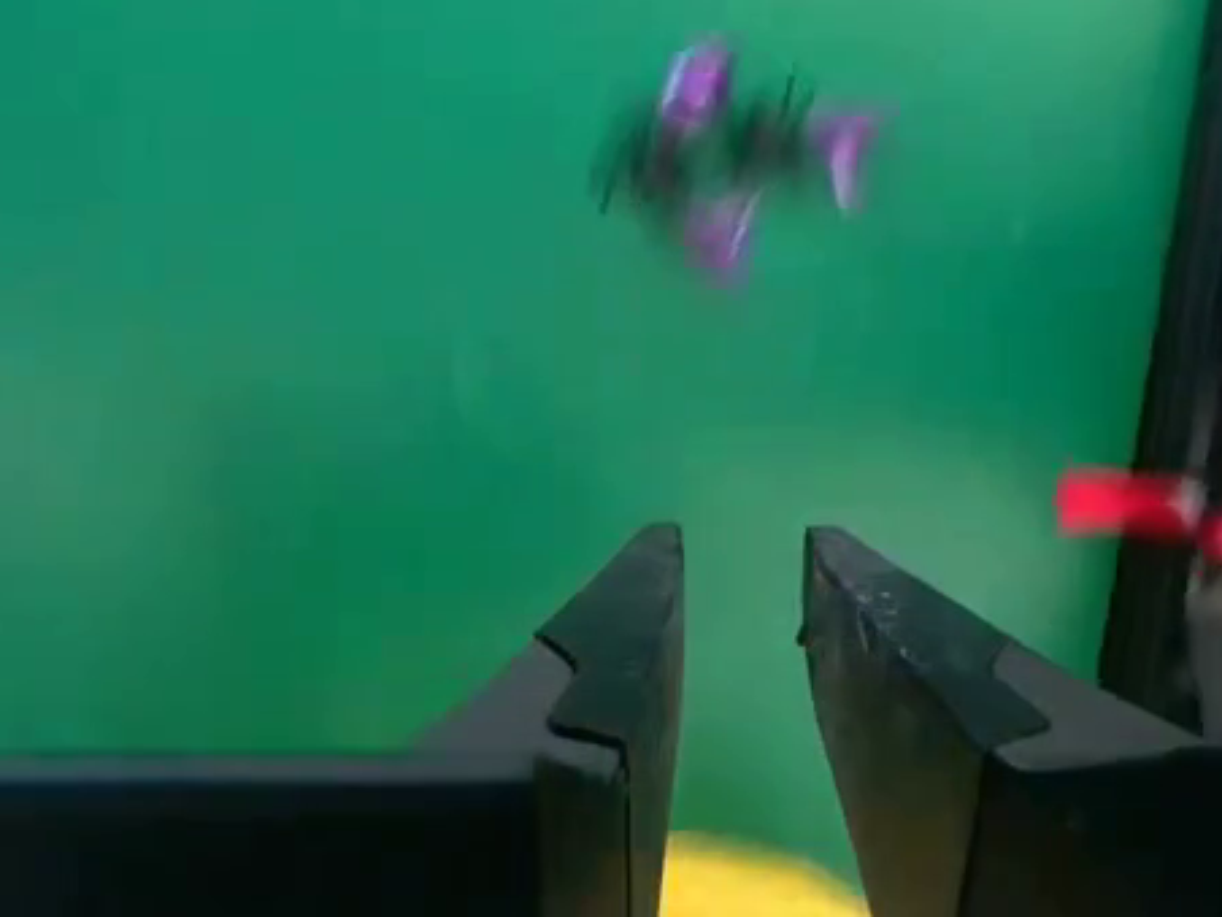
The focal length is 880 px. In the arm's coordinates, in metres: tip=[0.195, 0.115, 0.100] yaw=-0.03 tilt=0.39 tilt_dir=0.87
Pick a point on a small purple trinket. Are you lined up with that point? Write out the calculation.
Small purple trinket: pixel (698, 79)
Spot straight below the gripper: (612, 472)
Gap right in the picture ≈ 0.023 m
Gap up in the picture ≈ 0.099 m
Picture right, in the arm's axes = (cos(yaw), sin(yaw)) = (cos(-0.03), sin(-0.03)) = (1.000, -0.030)
Picture up, in the arm's axes = (-sin(yaw), cos(yaw)) = (0.030, 1.000)
Move = gap right × picture right + gap up × picture up = 0.023 × (1.000, -0.030) + 0.099 × (0.030, 1.000) = (0.026, 0.098) m
Goal = tip + move = (0.195, 0.115) + (0.026, 0.098) = (0.221, 0.213) m
Distance to move = √(0.026² + 0.098²) = 0.101 m
Lined up (within 0.02 m)? 0.101 ≥ 0.02, so no
